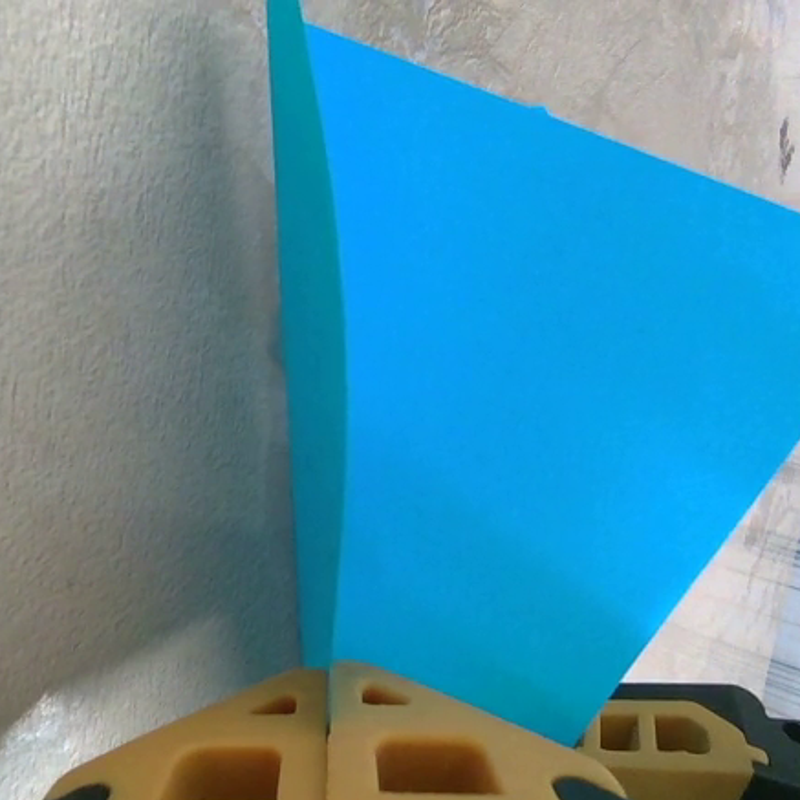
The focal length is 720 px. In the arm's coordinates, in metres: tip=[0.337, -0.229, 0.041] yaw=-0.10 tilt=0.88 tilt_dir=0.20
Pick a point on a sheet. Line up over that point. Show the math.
Sheet: at (528, 403)
Where the gripper would land: (203, 633)
Offset right in the picture ≈ 0.034 m
Offset up in the picture ≈ 0.036 m
Picture right, in the arm's axes = (cos(yaw), sin(yaw)) = (cos(-0.10), sin(-0.10)) = (0.995, -0.100)
Picture up, in the arm's axes = (-sin(yaw), cos(yaw)) = (0.100, 0.995)
Move = offset right × picture right + offset up × picture up = 0.034 × (0.995, -0.100) + 0.036 × (0.100, 0.995) = (0.037, 0.032) m
New position = tip + move = (0.337, -0.229) + (0.037, 0.032) = (0.374, -0.197) m
Length of the move = √(0.037² + 0.032²) = 0.049 m
Lined up to begin with (within 0.02 m)? 0.049 ≥ 0.02, so no
